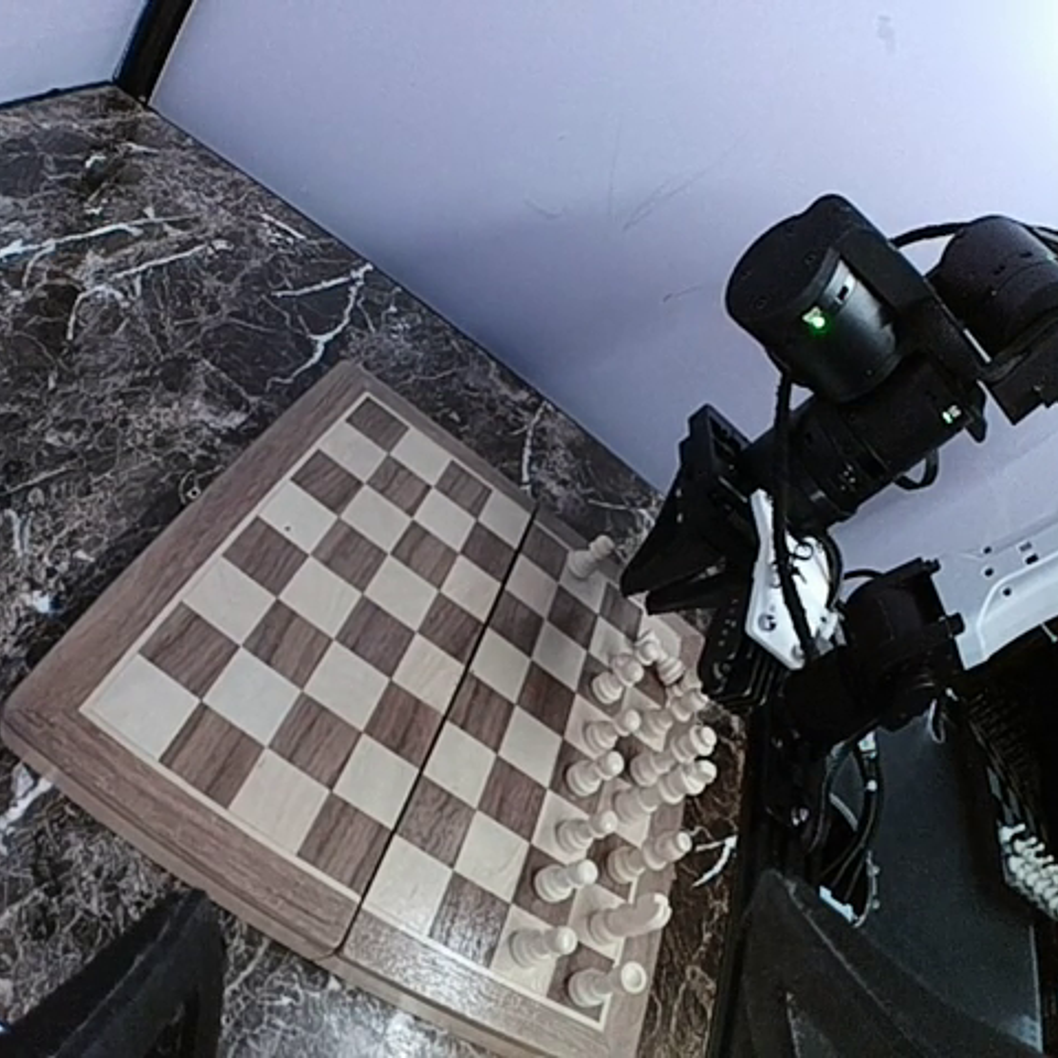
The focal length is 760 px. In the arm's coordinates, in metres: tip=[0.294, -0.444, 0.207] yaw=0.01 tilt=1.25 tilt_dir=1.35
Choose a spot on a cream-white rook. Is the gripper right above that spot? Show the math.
Cream-white rook: pixel (558, 880)
Going straight down, the gripper lands at: (180, 1019)
Offset right in the image: about 0.137 m
Offset up in the image: about 0.070 m
Image right, in the arm's axes = (cos(yaw), sin(yaw)) = (cos(0.01), sin(0.01)) = (1.000, 0.010)
Image up, in the arm's axes = (-sin(yaw), cos(yaw)) = (-0.010, 1.000)
Move = offset right * image right + offset up * image up = 0.137 * (1.000, 0.010) + 0.070 * (-0.010, 1.000) = (0.136, 0.071) m
Target = tip + move = (0.294, -0.444) + (0.136, 0.071) = (0.430, -0.373) m
Distance to move = sqrt(0.136^2 + 0.071^2) = 0.153 m
Lined up (within 0.02 m)? 0.153 >= 0.02, so no
